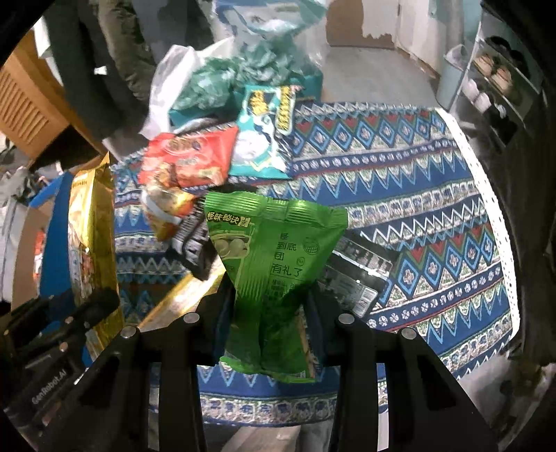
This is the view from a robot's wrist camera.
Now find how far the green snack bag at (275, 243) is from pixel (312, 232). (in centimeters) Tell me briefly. Best guess: 1.8 centimetres.
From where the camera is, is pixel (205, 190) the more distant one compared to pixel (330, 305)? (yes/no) yes
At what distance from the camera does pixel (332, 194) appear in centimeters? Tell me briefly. Around 25.9 centimetres.
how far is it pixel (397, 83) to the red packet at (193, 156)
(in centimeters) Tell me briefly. 124.3 centimetres
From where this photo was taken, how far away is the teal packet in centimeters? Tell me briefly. I'd say 26.7 centimetres.
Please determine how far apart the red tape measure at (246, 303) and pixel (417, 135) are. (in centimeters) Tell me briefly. I can't spot any red tape measure.
